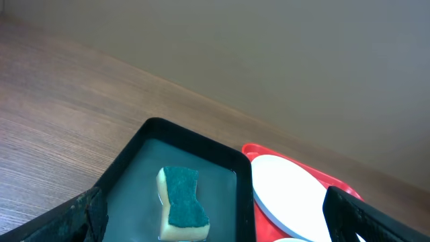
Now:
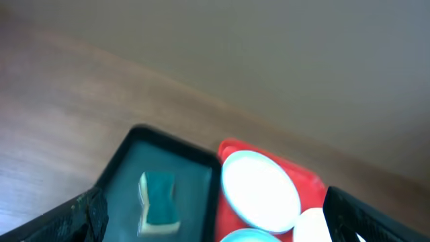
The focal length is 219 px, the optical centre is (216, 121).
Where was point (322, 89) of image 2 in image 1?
[342, 91]
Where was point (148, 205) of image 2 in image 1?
[169, 205]
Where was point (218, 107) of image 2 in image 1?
[234, 114]
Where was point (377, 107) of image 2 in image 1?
[403, 109]
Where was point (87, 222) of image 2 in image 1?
on the gripper
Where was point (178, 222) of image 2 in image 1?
[207, 226]
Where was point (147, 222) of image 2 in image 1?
[169, 223]
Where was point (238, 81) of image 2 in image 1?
[254, 86]
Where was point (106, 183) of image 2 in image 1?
[116, 180]
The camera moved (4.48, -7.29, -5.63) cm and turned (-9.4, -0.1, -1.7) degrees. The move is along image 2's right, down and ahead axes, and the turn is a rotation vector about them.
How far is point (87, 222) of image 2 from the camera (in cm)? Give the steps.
Match in image 1: it moves with the camera, so can't triangulate
Estimated depth ≈ 8.2 cm
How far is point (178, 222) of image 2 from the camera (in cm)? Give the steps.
Match in image 1: (207, 226)
Lens distortion: small
Without the rotation = (207, 226) rotated by (9.4, 0.1, 1.7) degrees = (206, 184)
Parallax in y = 184 - 222 = -38 px
Pixels from centre = 184 - 121 = 63 px
Depth = (focal length × move down - pixels from centre × move ahead) / parallax = (219 × (-7.29) - 63 × (-5.63)) / (-38) = (-1596.51 - (-354.69)) / (-38) = -1241.82 / (-38) = 32.7 cm
